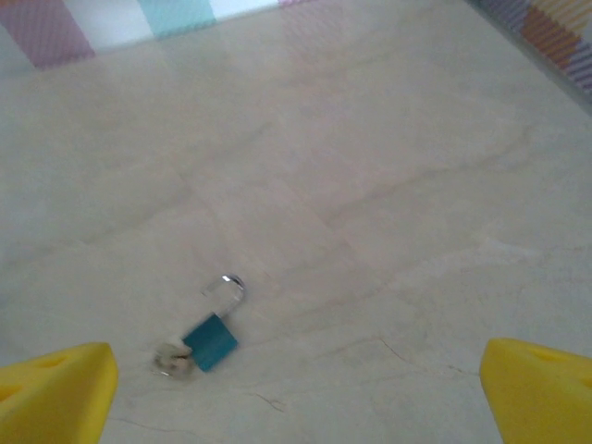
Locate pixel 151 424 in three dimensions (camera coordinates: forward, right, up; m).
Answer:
(0.195, -0.076, -0.109)

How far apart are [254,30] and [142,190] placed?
0.268m

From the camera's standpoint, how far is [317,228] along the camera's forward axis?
25.2 centimetres

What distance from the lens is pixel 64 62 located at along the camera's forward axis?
1.645 feet

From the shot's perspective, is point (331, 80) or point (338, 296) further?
point (331, 80)

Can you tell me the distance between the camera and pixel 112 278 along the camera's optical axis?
259 mm

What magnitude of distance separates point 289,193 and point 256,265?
0.213 ft

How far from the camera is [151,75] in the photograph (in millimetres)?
431

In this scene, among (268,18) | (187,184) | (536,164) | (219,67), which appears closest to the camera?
(536,164)

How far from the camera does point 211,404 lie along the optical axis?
0.641ft

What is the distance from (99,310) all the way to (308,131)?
0.213 m

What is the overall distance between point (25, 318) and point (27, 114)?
0.969 ft

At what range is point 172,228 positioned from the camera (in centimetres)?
27.8

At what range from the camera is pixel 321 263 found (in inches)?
9.28

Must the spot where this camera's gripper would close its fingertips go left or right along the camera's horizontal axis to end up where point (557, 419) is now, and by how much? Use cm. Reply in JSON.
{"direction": "right", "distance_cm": 4.9}

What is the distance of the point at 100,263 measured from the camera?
0.883ft

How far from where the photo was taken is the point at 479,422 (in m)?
0.169

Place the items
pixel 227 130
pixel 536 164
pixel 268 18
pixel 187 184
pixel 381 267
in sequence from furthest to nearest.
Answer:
pixel 268 18
pixel 227 130
pixel 187 184
pixel 536 164
pixel 381 267

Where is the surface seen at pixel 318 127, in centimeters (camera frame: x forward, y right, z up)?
(31.8, 2.4, 8.4)

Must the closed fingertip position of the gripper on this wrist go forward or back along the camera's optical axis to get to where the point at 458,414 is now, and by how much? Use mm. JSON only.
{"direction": "forward", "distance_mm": 79}

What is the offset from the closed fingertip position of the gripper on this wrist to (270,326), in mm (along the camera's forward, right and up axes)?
(123, -14, -27)

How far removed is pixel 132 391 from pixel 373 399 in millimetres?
135

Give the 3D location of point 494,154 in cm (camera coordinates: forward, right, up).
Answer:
(26.4, 14.9, 5.1)

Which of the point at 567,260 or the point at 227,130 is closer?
the point at 567,260

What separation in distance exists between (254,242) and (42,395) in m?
0.189

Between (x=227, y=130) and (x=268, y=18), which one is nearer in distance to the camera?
(x=227, y=130)

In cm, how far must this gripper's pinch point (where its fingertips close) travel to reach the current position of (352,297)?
13.0
